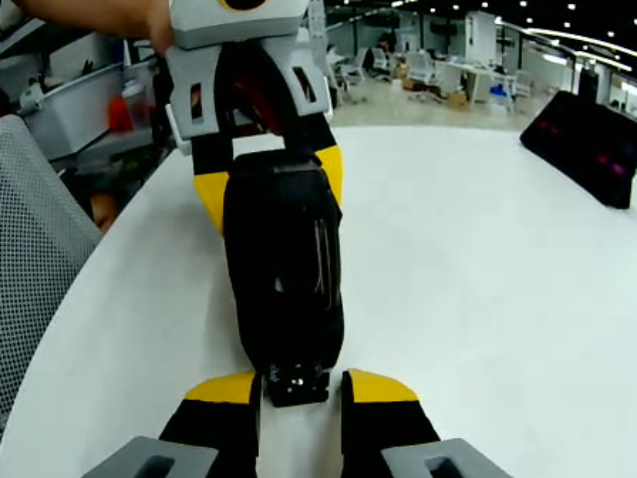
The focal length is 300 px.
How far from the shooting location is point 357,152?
35.8cm

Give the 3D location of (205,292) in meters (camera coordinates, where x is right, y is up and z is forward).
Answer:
(-0.070, -0.034, 0.177)

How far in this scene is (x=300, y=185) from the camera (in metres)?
0.112

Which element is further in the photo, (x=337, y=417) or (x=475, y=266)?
(x=475, y=266)

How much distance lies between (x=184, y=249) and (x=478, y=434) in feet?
0.727

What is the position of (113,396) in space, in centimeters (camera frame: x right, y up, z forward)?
(-10.2, -8.3, 11.2)

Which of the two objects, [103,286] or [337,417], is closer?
[337,417]

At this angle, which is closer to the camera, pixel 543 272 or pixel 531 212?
pixel 543 272

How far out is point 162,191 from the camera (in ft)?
0.990

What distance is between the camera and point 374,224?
0.754 ft

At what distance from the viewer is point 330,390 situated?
4.99 inches

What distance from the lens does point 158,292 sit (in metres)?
0.175

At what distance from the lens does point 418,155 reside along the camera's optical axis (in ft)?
1.144

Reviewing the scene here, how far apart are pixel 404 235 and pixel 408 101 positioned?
13.130ft

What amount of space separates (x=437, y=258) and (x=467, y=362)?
81mm

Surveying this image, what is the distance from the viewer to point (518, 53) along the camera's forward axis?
12.465 ft

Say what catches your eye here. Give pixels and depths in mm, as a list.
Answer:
- blade hook [297, 386]: 115 mm

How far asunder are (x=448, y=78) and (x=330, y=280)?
4721 mm
